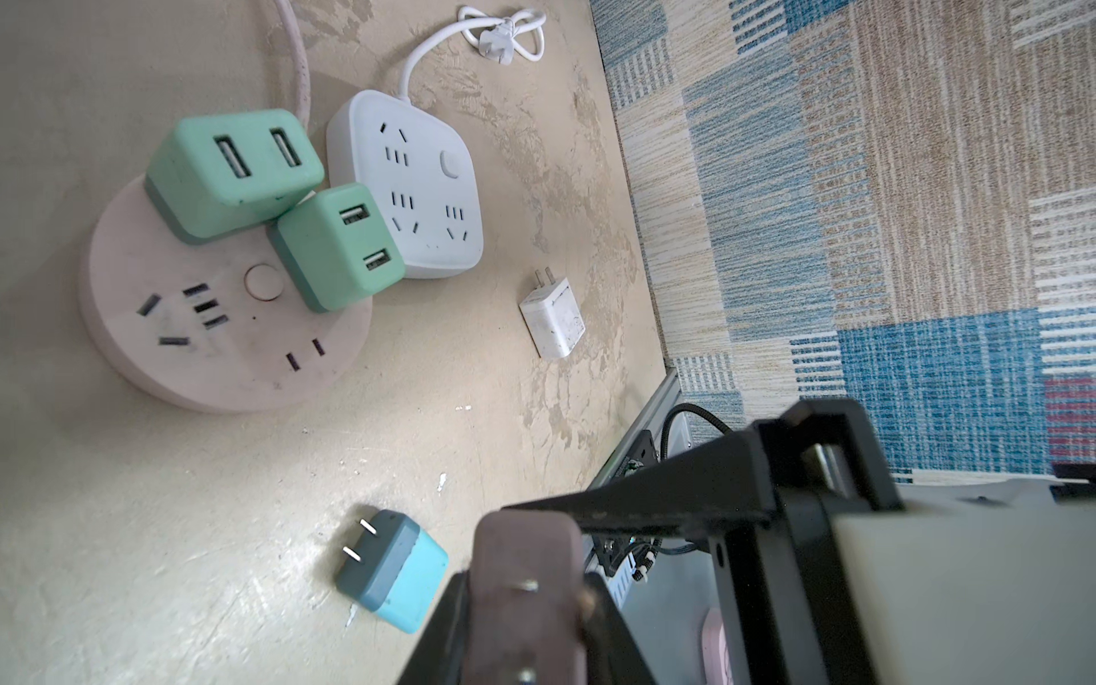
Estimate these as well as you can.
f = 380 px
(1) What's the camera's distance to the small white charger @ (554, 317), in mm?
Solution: Approximately 344 millimeters
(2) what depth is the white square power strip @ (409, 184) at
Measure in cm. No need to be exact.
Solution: Approximately 23 centimeters
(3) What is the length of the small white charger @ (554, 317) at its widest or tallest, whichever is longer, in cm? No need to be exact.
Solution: Approximately 8 centimeters
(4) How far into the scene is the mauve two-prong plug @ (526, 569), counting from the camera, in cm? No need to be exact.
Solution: Approximately 9 centimeters
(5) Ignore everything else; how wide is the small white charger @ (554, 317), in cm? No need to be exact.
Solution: Approximately 5 centimeters
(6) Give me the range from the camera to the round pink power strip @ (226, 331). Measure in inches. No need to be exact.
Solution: Approximately 6 inches
